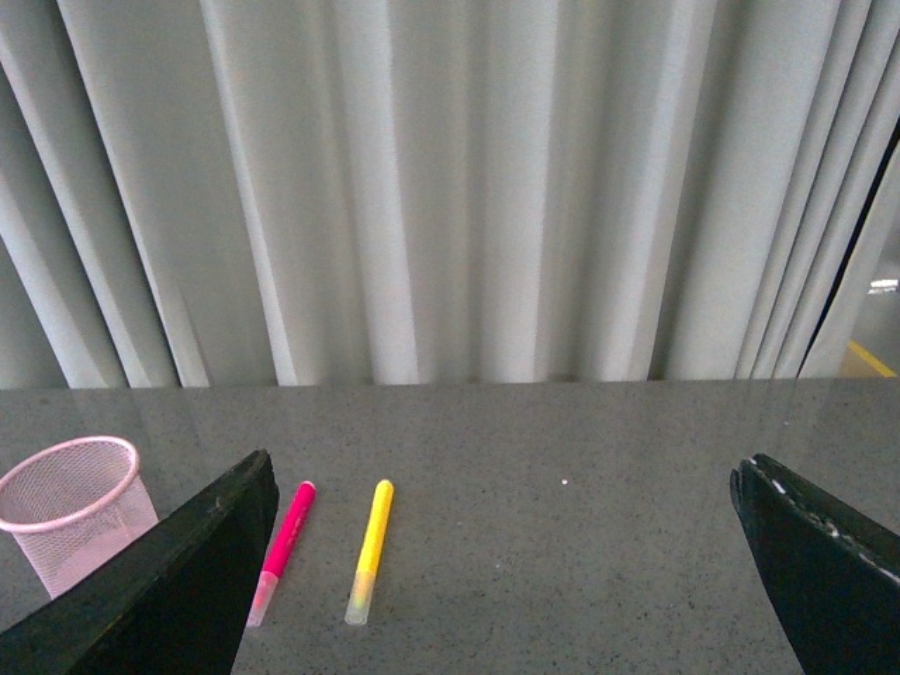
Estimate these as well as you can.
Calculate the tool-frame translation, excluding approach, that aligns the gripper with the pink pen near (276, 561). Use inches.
The gripper should go 5.6 inches to the left and 11.4 inches down.
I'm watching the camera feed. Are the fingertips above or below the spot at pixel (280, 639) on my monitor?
In the camera image, the fingertips are above the spot at pixel (280, 639).
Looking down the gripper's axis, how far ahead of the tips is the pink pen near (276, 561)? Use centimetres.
I'd say 21.1 centimetres.
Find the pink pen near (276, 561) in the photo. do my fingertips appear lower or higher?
The fingertips are higher in the photo.
